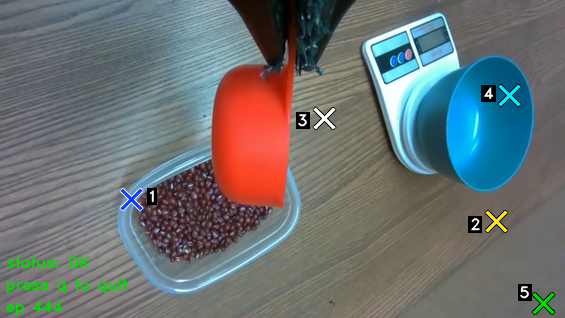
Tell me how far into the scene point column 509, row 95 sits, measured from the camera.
39.0 cm.
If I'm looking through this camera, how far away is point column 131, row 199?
23.6 cm.
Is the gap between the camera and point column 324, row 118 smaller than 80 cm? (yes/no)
Yes.
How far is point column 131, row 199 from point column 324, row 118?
24.4 cm.
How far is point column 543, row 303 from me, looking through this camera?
42.7 cm.
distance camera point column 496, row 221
55.3 cm.
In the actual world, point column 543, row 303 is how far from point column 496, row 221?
16.1 cm.
